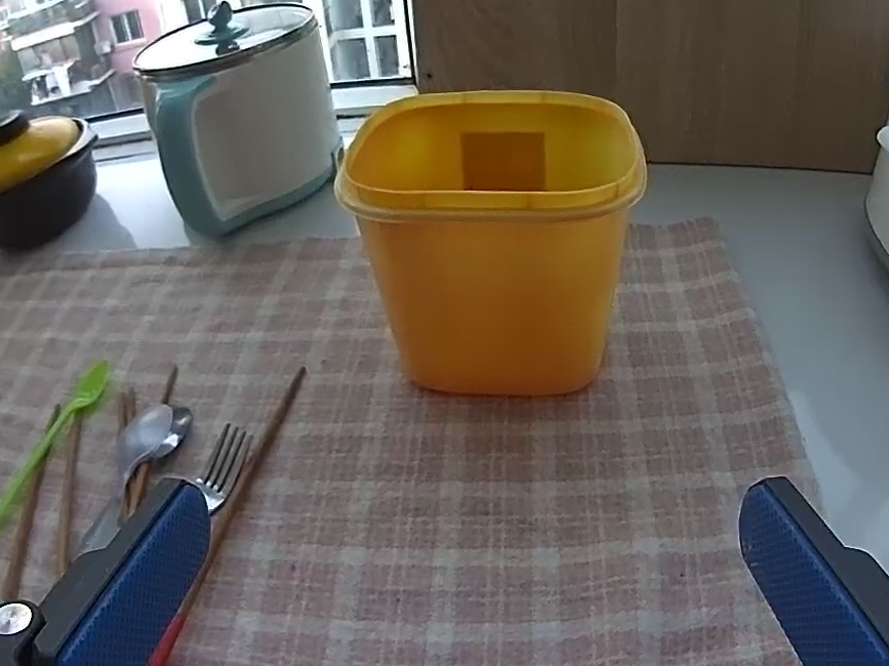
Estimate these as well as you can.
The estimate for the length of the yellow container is 6.7 inches.
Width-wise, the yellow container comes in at 4.7 inches.
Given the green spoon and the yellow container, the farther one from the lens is the green spoon.
